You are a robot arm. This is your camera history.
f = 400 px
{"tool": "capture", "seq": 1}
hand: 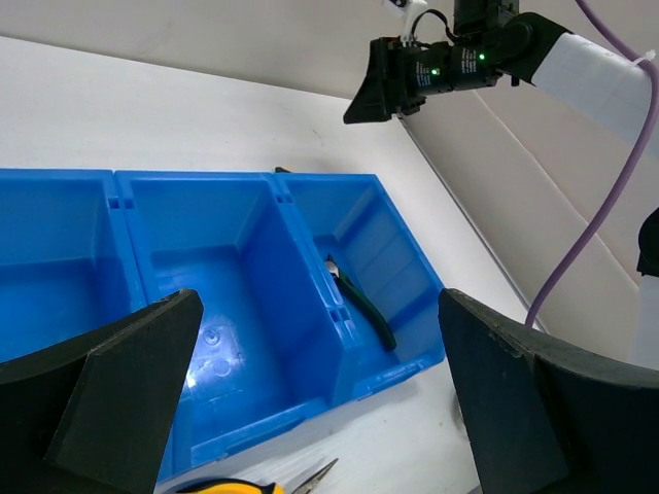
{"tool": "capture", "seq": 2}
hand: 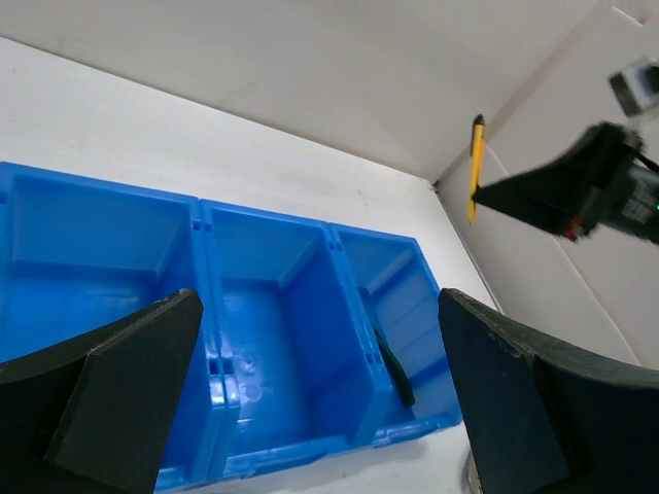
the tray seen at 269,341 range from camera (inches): 18.3
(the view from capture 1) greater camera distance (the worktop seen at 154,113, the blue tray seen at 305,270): worktop
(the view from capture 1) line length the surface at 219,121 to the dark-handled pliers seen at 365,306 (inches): 13.9
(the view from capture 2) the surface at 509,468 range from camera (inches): 3.6
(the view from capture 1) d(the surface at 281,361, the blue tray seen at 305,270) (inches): 4.4
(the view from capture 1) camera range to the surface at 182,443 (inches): 10.7
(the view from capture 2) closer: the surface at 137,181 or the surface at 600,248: surface at 137,181
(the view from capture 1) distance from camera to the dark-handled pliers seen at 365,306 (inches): 20.2
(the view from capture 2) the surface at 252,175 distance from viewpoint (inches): 24.8
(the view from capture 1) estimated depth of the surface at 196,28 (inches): 23.7
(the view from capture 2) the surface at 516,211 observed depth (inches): 14.5
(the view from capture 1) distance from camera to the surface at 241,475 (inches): 13.7
